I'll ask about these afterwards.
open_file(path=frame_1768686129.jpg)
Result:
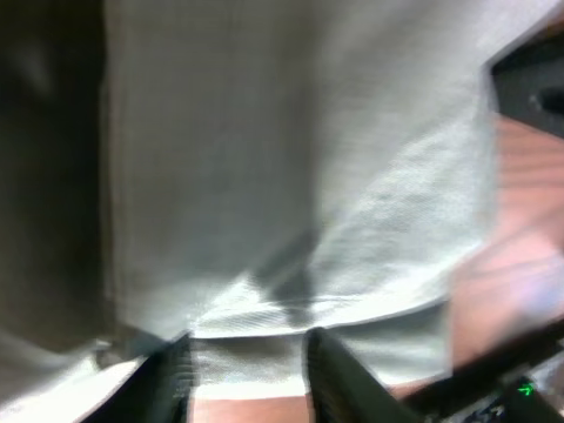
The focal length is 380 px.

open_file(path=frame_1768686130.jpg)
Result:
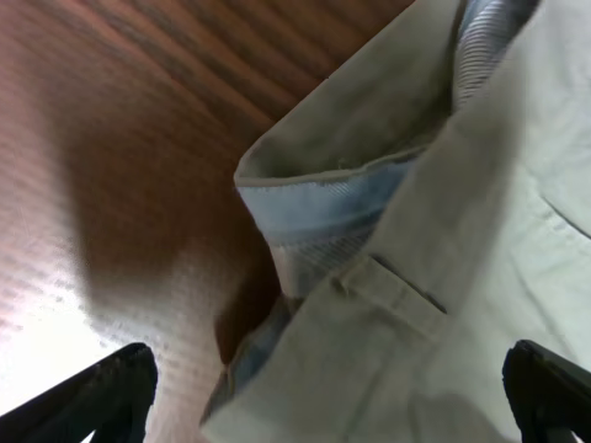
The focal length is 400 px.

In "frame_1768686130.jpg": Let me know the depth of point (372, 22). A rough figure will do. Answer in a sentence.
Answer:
Its depth is about 15 cm.
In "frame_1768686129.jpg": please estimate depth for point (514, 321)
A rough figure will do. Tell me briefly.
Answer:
Depth: 36 cm.
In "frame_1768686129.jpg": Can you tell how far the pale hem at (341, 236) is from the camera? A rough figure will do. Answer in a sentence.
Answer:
I'd say 14 cm.
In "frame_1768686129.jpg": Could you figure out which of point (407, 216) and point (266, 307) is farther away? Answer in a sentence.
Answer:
I'd go with point (407, 216).
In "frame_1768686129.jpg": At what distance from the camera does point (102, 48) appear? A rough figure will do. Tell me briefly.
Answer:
Maybe 7 cm.
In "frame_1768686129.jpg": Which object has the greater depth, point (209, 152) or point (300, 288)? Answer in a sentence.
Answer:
Point (300, 288) is the more distant one.
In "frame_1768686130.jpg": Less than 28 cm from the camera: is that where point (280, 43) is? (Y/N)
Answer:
Y
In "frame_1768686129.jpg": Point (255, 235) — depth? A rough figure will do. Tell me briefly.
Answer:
Depth: 12 cm.
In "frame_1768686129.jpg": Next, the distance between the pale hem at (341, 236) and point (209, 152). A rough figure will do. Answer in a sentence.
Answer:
My estimate is 6 cm.
